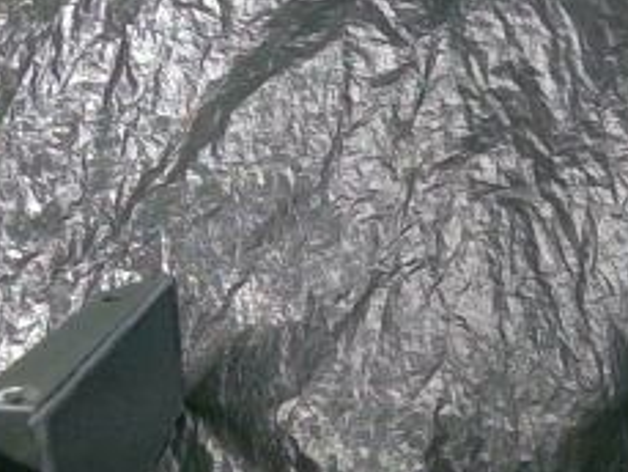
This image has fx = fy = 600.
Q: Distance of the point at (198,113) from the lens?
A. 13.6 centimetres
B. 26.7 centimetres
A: A. 13.6 centimetres
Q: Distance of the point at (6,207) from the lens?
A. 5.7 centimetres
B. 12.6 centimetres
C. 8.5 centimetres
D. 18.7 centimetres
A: B. 12.6 centimetres
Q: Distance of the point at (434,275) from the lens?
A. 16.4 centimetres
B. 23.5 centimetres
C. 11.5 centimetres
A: C. 11.5 centimetres
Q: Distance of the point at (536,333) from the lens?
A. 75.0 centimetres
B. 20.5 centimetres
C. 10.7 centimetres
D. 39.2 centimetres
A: C. 10.7 centimetres
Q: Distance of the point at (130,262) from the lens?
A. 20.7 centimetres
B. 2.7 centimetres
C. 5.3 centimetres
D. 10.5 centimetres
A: D. 10.5 centimetres
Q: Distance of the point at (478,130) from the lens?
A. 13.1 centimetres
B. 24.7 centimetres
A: A. 13.1 centimetres
